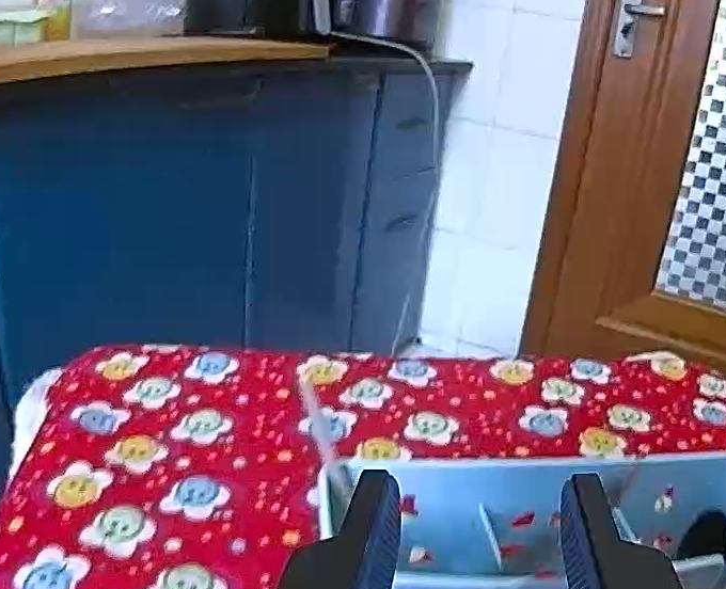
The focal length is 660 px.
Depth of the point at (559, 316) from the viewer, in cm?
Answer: Maybe 164.5 cm.
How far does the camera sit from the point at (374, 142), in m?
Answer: I'd say 1.305 m.
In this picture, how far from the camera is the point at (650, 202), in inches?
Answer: About 57.0 in from the camera.
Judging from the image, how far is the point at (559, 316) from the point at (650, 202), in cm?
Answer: approx 38.2 cm
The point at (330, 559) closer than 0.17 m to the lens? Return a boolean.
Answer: true
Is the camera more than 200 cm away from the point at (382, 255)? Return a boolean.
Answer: false
